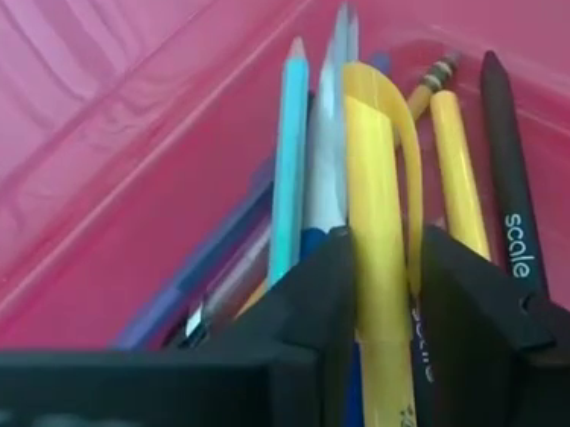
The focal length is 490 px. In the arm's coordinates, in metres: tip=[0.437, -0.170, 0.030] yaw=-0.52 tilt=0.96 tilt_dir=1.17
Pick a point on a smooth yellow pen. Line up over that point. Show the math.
Smooth yellow pen: pixel (380, 190)
Spot straight below the gripper: (389, 254)
Offset right in the picture ~ 0.000 m
Offset up in the picture ~ 0.007 m
Picture right, in the arm's axes = (cos(yaw), sin(yaw)) = (cos(-0.52), sin(-0.52)) = (0.868, -0.497)
Picture up, in the arm's axes = (-sin(yaw), cos(yaw)) = (0.497, 0.868)
Move = offset right * picture right + offset up * picture up = 0.000 * (0.868, -0.497) + 0.007 * (0.497, 0.868) = (0.003, 0.006) m
New position = tip + move = (0.437, -0.170) + (0.003, 0.006) = (0.440, -0.164) m
Length of the move = sqrt(0.003**2 + 0.006**2) = 0.007 m
Lined up to begin with (within 0.02 m)? 0.007 < 0.02, so yes
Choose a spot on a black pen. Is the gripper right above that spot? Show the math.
Black pen: pixel (511, 205)
Spot straight below the gripper: (389, 254)
Offset right in the picture ~ 0.032 m
Offset up in the picture ~ 0.022 m
Picture right, in the arm's axes = (cos(yaw), sin(yaw)) = (cos(-0.52), sin(-0.52)) = (0.868, -0.497)
Picture up, in the arm's axes = (-sin(yaw), cos(yaw)) = (0.497, 0.868)
Move = offset right * picture right + offset up * picture up = 0.032 * (0.868, -0.497) + 0.022 * (0.497, 0.868) = (0.039, 0.003) m
New position = tip + move = (0.437, -0.170) + (0.039, 0.003) = (0.476, -0.167) m
Length of the move = sqrt(0.039**2 + 0.003**2) = 0.039 m
Lined up (within 0.02 m)? 0.039 >= 0.02, so no
